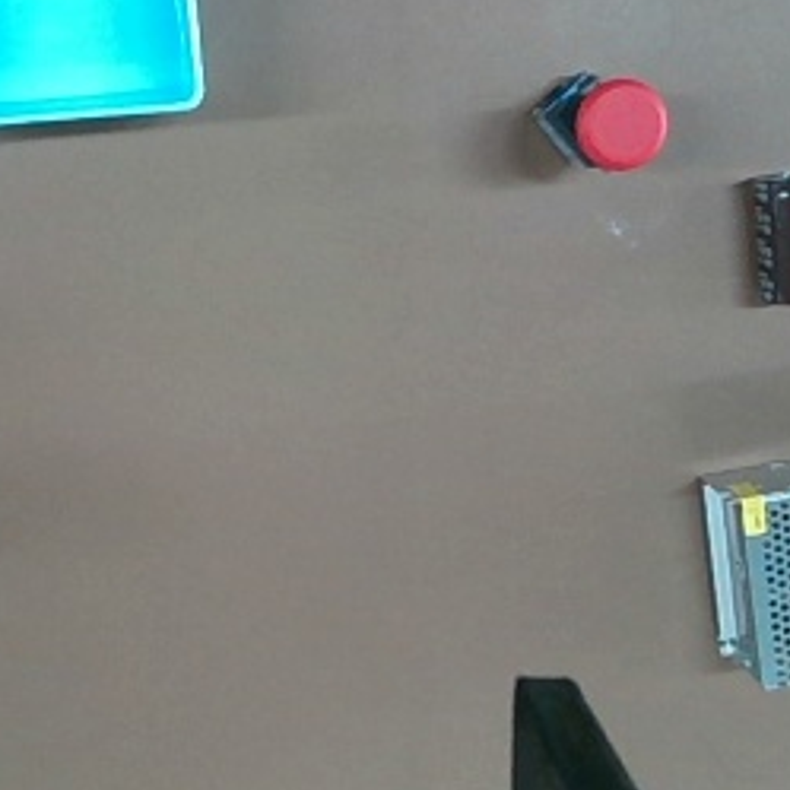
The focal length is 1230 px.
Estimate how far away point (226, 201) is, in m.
0.59
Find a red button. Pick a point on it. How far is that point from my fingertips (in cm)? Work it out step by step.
Where the fingertips would meet: at (157, 713), depth: about 16.4 cm
Red button: at (623, 115), depth: about 51.2 cm
Ahead = object depth - fingertip depth = 51.2 - 16.4 = 34.8 cm
Right of the fingertips: about 17.2 cm
Down from the fingertips: about -11.8 cm
Distance = sqrt(ahead^2 + right^2 + down^2) = sqrt(34.8^2 + 17.2^2 + (-11.8)^2) = 40.6 cm
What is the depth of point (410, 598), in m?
0.62
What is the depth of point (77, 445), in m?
0.61
